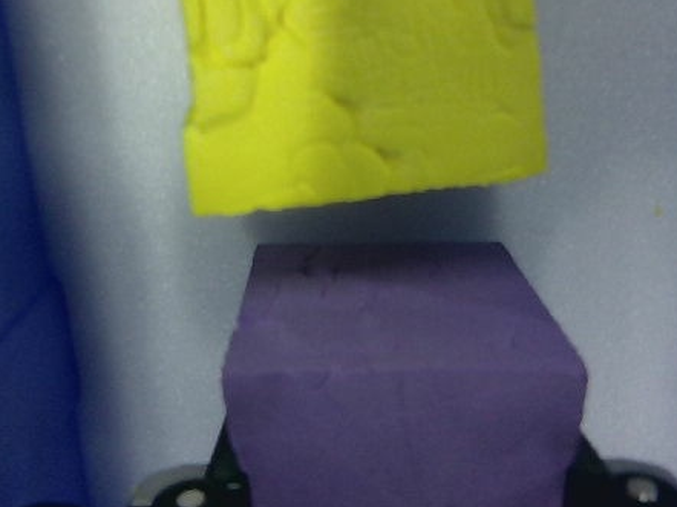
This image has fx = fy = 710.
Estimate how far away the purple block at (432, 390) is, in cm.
11.0
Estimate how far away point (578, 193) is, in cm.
18.0
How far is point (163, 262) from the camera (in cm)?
17.5
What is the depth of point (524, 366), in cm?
11.1
